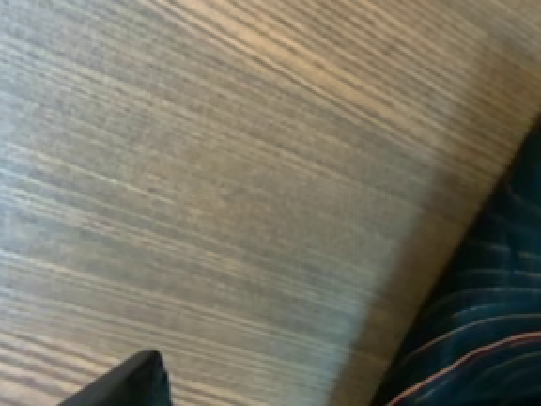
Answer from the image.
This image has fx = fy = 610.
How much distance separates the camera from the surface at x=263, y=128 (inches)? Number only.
8.3

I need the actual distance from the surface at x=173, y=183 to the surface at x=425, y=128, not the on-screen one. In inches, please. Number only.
3.5

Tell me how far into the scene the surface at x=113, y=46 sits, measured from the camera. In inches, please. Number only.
7.7

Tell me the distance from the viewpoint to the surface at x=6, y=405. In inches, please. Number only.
9.5

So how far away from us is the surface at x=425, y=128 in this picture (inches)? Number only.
8.4

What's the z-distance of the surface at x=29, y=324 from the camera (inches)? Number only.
9.1

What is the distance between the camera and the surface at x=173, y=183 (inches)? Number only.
8.5

